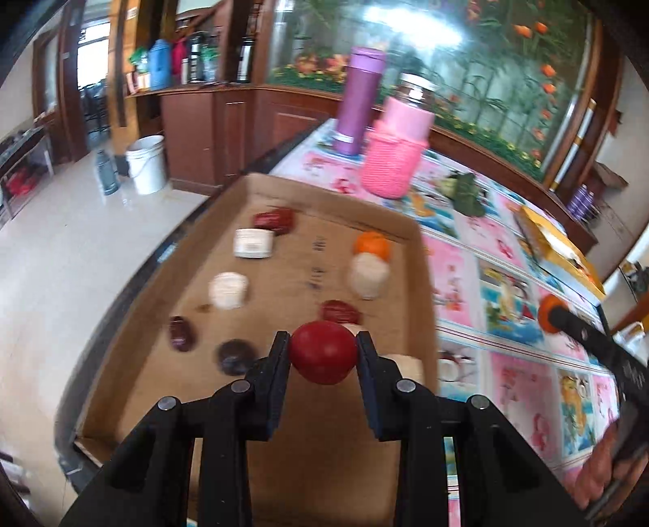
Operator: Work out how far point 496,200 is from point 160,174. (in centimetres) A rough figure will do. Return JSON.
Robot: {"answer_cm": 191}
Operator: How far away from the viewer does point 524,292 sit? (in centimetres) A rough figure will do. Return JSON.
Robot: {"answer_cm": 28}
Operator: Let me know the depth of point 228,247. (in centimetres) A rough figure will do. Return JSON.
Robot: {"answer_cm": 23}
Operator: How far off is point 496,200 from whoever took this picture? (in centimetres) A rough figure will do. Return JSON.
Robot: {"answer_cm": 47}
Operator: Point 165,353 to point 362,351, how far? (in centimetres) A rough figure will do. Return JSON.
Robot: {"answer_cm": 15}
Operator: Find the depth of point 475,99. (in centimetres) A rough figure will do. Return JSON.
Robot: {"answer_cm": 91}
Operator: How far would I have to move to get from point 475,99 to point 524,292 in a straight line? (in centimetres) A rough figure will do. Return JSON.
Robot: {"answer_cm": 126}
